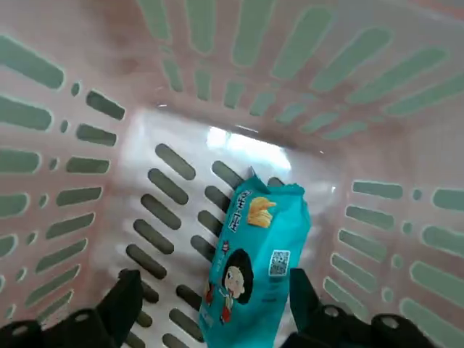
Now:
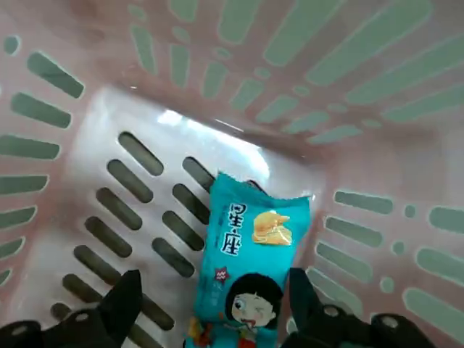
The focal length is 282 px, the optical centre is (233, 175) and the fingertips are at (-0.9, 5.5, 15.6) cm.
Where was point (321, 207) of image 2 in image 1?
[341, 197]
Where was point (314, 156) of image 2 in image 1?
[331, 151]
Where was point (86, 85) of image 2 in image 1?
[126, 109]
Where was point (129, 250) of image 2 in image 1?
[171, 247]
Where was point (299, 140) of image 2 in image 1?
[316, 138]
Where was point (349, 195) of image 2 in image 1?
[365, 184]
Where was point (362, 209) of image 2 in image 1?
[376, 196]
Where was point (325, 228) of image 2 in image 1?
[345, 216]
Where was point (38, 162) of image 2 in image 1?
[94, 176]
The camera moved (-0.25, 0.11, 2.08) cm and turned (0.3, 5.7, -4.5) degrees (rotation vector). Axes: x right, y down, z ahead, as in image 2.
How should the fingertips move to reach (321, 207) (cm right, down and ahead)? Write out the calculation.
Match in image 1: (341, 197)
Lens distortion: small
With the camera's turn undone = (341, 197) rotated by (-0.3, -5.7, 4.5) degrees = (308, 205)
Parallax in x = 308 - 321 = -13 px
Pixels from centre = 308 - 233 = 75 px
Depth = (focal length × move right - pixels from centre × move ahead) / parallax = (282 × (-0.25) - 75 × 2.08) / (-13) = (-70.5 - 156) / (-13) = -226.5 / (-13) = 17.4 cm
Right of the camera = (x - centre x) × depth / focal length = (321 - 233) × 17.4 / 282 = 5.4 cm
Down from the camera = (y - centre y) × depth / focal length = (207 - 175) × 17.4 / 282 = 2.0 cm
Offset = (right, down, depth) - fingertips = (5.4, 2.0, 17.4) - (-0.9, 5.5, 15.6) = (6.3, -3.5, 1.8) cm
Between the fingers? no
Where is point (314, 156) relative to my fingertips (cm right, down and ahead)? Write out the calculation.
Match in image 1: (331, 151)
Lens distortion: small
With the camera's turn undone = (331, 151) rotated by (-0.3, -5.7, 4.5) degrees = (302, 160)
Parallax in x = 302 - 314 = -12 px
Pixels from centre = 302 - 233 = 69 px
Depth = (focal length × move right - pixels from centre × move ahead) / parallax = (282 × (-0.25) - 69 × 2.08) / (-12) = (-70.5 - 143.52) / (-12) = -214.02 / (-12) = 17.8 cm
Right of the camera = (x - centre x) × depth / focal length = (314 - 233) × 17.8 / 282 = 5.1 cm
Down from the camera = (y - centre y) × depth / focal length = (156 - 175) × 17.8 / 282 = -1.2 cm
Offset = (right, down, depth) - fingertips = (5.1, -1.2, 17.8) - (-0.9, 5.5, 15.6) = (6.0, -6.7, 2.2) cm
Between the fingers? no
